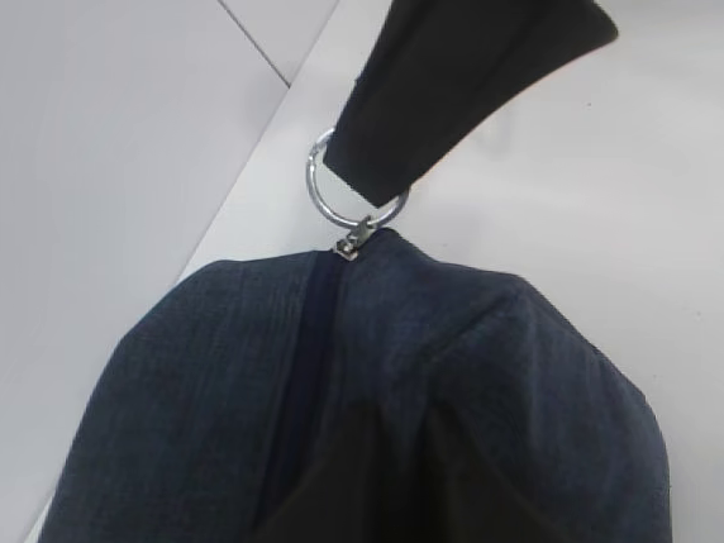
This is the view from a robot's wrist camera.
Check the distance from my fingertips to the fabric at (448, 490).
3.5 centimetres.

